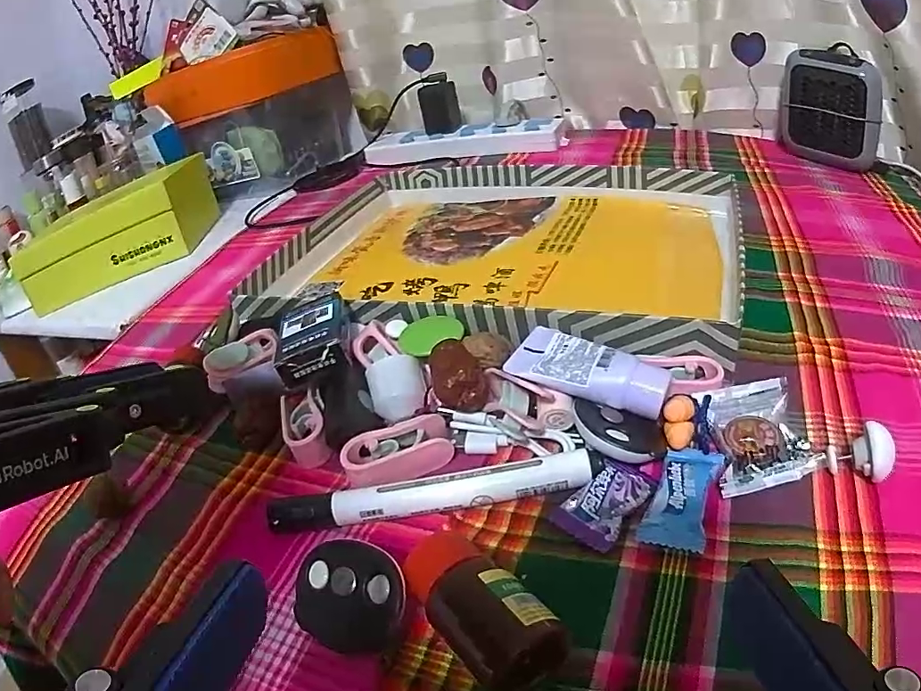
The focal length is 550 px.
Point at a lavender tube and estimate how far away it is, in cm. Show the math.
Location: (586, 366)
Edges: (517, 349), (667, 396)
Size in pixels = sqrt((667 - 517)^2 + (396 - 349)^2) = 157 px
Actual size ≈ 6.9 cm
Distance = focal length * actual size / size in pixels = 550 * 6.9 / 157 = 24.2 cm
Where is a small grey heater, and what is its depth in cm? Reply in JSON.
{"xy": [832, 108], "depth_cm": 44.4}
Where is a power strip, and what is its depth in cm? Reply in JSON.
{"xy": [464, 139], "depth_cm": 60.9}
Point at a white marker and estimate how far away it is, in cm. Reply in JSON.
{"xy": [443, 497], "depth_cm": 21.4}
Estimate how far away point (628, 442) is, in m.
0.208
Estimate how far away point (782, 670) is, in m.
0.080
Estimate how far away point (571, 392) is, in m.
0.227
